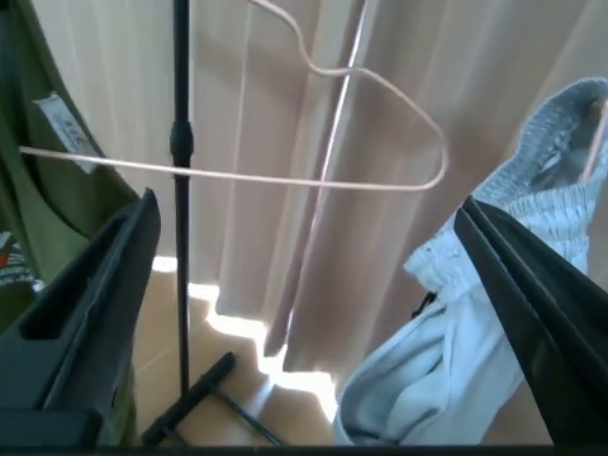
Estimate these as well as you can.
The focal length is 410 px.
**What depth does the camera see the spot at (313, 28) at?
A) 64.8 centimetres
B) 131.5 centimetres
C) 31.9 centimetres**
A)

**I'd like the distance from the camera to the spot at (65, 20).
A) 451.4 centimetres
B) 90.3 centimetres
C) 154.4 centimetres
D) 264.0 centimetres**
B)

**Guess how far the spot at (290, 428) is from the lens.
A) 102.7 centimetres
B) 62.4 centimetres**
A)

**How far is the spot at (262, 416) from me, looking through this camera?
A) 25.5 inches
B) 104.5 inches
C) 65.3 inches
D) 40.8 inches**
D)

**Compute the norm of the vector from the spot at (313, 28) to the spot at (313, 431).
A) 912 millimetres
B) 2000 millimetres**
A)

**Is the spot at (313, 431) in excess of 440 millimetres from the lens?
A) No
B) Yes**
B)

